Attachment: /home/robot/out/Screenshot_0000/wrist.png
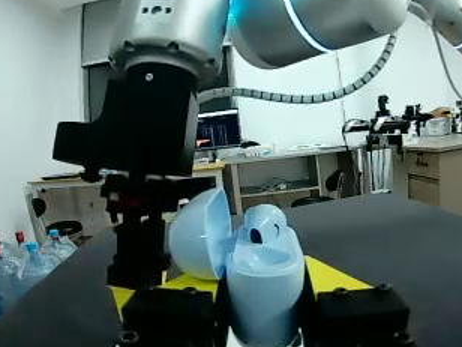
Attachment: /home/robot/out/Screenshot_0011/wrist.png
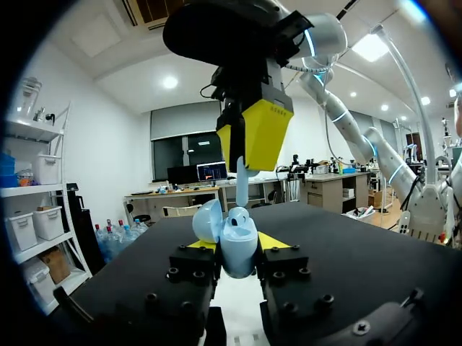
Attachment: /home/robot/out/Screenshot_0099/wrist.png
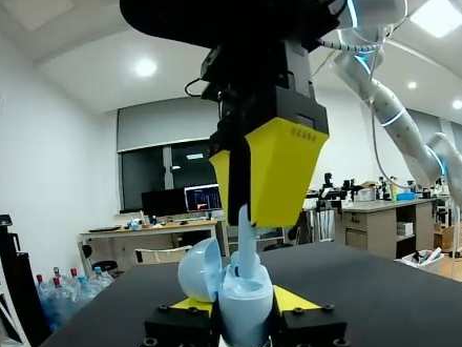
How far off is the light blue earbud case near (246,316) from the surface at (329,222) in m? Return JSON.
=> {"value_m": 2.69}
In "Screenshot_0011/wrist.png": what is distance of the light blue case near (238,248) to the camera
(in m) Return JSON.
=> {"value_m": 0.08}
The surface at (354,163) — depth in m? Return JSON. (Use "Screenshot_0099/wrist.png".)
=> {"value_m": 2.95}
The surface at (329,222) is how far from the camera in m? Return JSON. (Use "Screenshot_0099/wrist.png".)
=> {"value_m": 2.43}
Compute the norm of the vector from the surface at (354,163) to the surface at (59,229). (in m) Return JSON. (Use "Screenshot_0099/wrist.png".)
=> {"value_m": 3.95}
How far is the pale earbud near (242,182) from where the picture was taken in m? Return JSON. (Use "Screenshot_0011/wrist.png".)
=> {"value_m": 0.09}
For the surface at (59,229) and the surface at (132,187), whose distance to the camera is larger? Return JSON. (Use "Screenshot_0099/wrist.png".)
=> {"value": "surface at (132,187)"}
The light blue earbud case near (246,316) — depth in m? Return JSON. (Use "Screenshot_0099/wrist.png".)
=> {"value_m": 0.07}
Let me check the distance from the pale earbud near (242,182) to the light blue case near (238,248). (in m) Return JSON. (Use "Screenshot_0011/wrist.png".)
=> {"value_m": 0.04}
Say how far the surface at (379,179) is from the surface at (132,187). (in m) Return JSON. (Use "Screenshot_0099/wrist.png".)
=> {"value_m": 3.47}
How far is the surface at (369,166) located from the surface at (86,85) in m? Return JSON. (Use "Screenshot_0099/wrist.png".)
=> {"value_m": 4.10}
